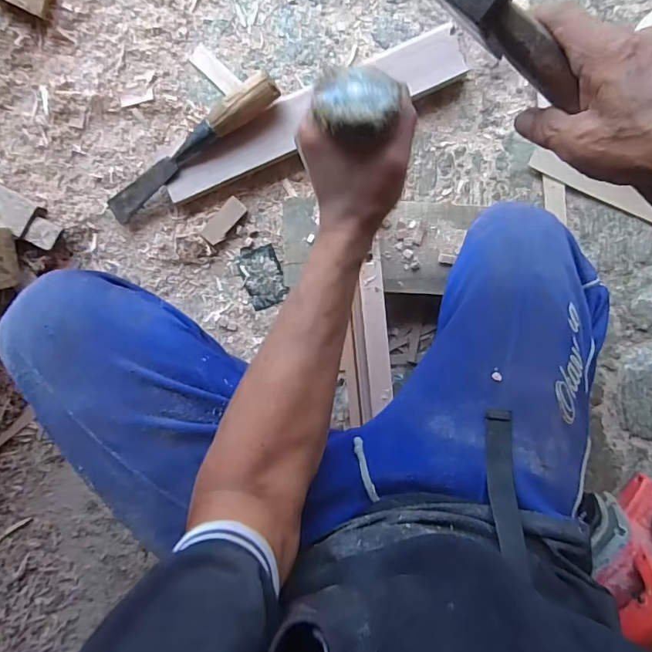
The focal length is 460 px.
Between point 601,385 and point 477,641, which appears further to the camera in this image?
point 601,385

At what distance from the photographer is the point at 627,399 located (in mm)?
636

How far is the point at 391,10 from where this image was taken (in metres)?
0.60

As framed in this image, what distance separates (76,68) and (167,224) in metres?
0.24

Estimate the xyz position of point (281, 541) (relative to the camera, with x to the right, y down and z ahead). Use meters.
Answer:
(-0.030, 0.151, 0.334)

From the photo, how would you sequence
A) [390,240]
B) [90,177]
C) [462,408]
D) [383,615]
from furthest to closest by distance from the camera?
[90,177], [390,240], [462,408], [383,615]

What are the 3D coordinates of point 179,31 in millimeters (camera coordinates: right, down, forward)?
(-198, -401, 615)

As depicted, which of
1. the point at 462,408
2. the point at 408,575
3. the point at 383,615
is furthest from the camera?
the point at 462,408

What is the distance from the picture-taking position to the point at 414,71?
1.912 ft

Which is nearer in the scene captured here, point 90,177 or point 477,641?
point 477,641

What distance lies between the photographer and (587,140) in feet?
0.81

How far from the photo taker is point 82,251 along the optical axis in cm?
66.3

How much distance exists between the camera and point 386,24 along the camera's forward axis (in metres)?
0.60

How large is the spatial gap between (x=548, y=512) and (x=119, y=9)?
2.582ft

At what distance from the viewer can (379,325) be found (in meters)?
0.53

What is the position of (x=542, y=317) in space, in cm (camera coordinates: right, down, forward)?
(21.2, -0.9, 43.5)

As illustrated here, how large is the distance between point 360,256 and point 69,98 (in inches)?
20.91

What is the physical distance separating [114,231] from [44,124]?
0.549 ft

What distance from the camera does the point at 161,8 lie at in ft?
2.00

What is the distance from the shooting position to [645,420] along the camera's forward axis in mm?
640

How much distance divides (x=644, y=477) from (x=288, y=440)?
0.56 meters

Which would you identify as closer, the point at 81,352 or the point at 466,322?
the point at 81,352

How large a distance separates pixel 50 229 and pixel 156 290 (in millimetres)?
154
